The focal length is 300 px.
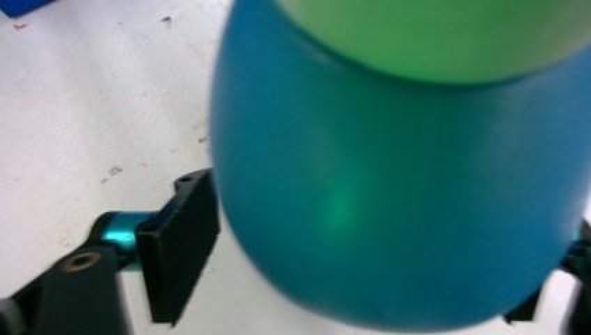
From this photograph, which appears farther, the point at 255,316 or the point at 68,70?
the point at 68,70

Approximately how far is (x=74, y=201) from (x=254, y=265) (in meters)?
0.135

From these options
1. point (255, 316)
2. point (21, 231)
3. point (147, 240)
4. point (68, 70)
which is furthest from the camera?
point (68, 70)

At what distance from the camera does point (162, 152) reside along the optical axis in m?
0.219

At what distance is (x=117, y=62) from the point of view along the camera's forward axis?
0.254 m

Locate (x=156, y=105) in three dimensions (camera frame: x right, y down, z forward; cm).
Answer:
(-10.8, -4.8, 23.5)

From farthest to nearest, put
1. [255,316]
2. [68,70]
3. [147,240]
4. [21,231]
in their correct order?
[68,70] > [21,231] > [255,316] > [147,240]

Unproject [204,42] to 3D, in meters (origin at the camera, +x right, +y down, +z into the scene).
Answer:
(-0.077, -0.106, 0.257)

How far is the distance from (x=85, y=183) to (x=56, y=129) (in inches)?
2.26

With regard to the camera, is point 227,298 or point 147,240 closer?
point 147,240

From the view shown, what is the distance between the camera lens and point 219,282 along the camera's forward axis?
0.603 ft

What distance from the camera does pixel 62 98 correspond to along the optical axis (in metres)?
0.243

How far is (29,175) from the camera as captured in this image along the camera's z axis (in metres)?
0.218

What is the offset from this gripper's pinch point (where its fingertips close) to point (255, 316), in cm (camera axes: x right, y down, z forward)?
(-3.2, 8.0, 6.3)

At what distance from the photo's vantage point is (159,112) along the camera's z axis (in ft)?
0.763

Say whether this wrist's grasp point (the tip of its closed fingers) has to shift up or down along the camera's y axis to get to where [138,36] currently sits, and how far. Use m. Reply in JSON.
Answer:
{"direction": "up", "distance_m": 0.121}

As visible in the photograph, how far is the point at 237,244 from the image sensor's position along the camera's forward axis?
0.629 ft

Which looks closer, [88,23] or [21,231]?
[21,231]

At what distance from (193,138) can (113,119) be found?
6.8 cm

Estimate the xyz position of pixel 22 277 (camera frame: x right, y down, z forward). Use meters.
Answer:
(-0.173, 0.070, 0.191)

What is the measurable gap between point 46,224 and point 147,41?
0.537 feet

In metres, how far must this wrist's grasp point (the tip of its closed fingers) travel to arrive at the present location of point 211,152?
0.127

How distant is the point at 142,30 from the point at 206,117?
11.5cm

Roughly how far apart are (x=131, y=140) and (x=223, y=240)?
4.18 inches

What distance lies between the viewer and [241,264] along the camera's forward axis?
0.187 m

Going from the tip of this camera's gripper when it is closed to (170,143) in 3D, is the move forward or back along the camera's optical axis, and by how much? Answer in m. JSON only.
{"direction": "forward", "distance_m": 0.110}

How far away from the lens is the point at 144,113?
0.233m
